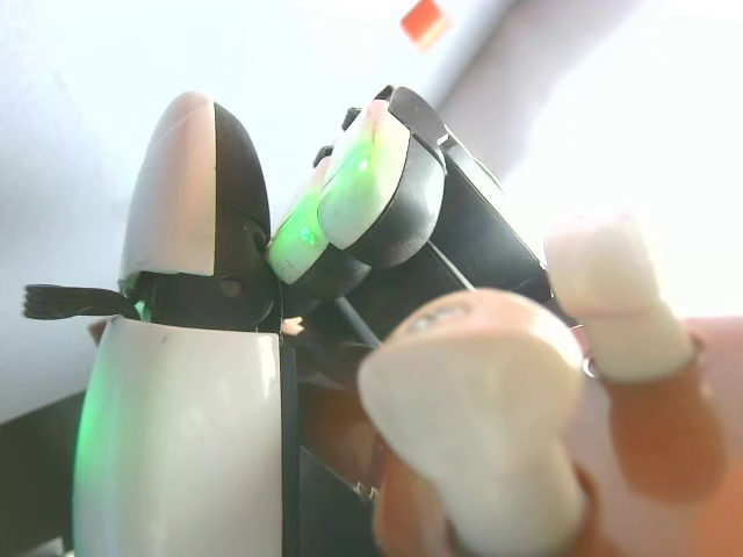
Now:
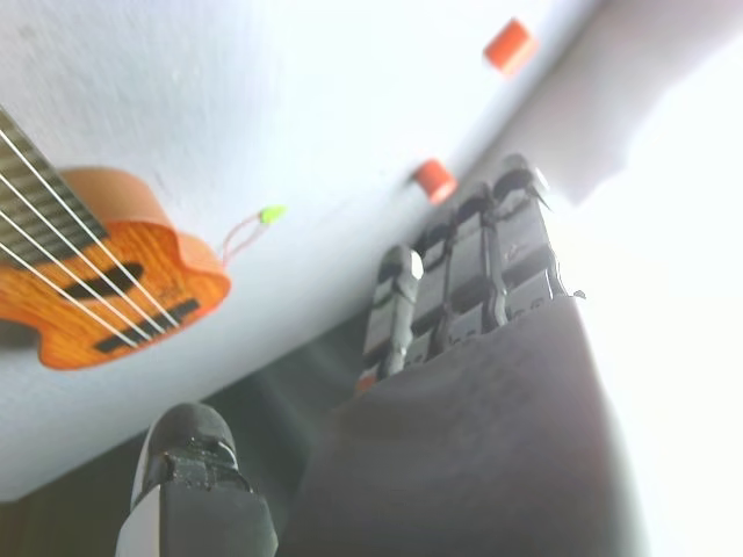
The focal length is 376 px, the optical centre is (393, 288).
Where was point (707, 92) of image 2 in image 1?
[594, 90]
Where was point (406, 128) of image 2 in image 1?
[328, 91]
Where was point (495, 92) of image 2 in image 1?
[416, 75]
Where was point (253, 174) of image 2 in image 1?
[163, 102]
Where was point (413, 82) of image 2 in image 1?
[331, 42]
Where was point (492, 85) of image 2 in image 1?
[413, 67]
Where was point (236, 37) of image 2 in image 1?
out of view
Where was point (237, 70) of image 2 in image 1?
out of view
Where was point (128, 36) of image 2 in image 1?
out of view
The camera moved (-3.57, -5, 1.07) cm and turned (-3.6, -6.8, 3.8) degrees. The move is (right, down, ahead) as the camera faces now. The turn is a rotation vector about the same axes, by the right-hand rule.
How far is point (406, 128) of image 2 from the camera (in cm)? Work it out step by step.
In image 1: (328, 91)
Lens distortion: small
With the camera's turn undone = (328, 91) rotated by (3.6, 6.8, -3.8) degrees = (358, 67)
Disparity in y = 67 - 128 = -61 px
Pixels from centre = 67 - 288 = -221 px
Depth = (focal length * move down - pixels from centre * move ahead) / disparity = (376 * (-5) - (-221) * 1.07) / (-61) = (-1880 - (-236.47)) / (-61) = -1643.53 / (-61) = 26.9 cm
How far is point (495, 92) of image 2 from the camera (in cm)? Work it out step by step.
In image 1: (416, 75)
Lens distortion: small
With the camera's turn undone = (416, 75) rotated by (3.6, 6.8, -3.8) degrees = (447, 37)
Disparity in y = 37 - 92 = -55 px
Pixels from centre = 37 - 288 = -251 px
Depth = (focal length * move down - pixels from centre * move ahead) / disparity = (376 * (-5) - (-251) * 1.07) / (-55) = (-1880 - (-268.57)) / (-55) = -1611.43 / (-55) = 29.3 cm
